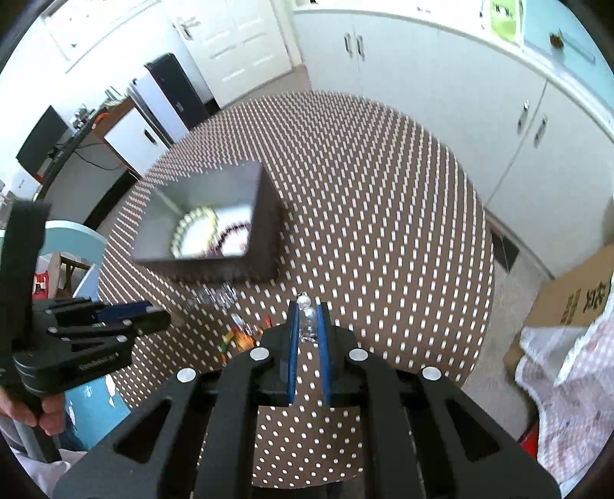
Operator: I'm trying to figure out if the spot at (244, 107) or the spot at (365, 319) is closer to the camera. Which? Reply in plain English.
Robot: The spot at (365, 319) is the nearer one.
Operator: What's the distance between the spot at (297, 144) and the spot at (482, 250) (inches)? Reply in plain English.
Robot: roughly 10 in
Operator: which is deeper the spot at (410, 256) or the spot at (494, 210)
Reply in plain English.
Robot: Probably the spot at (494, 210).
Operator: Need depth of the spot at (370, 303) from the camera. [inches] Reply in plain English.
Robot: Its depth is about 8 in.
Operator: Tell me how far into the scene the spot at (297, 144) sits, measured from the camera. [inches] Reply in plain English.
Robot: Depth: 11 in.
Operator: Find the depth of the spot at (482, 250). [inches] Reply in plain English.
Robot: 7 in or so.
